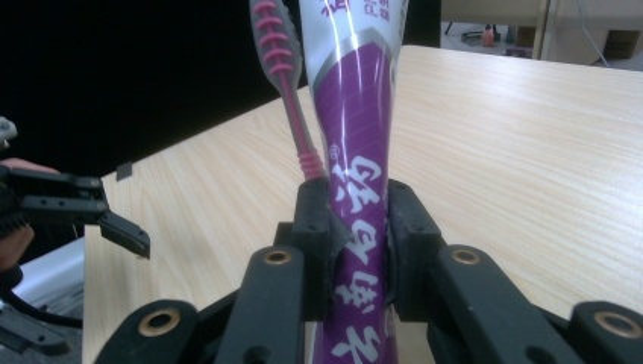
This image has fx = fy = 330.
**Question:** Given the pink toothbrush at (285, 84) and the tube at (357, 175), return the one closer to the camera.
**Answer:** the tube

**Question:** What distance separates the point at (577, 220) from the camera?
**Answer:** about 23.2 centimeters

**Question:** Give me the depth of the point at (528, 105).
**Answer:** about 36.6 centimeters

**Question:** Is the point at (307, 211) further away from the camera than the point at (69, 119)? Answer yes or no.
**Answer:** no

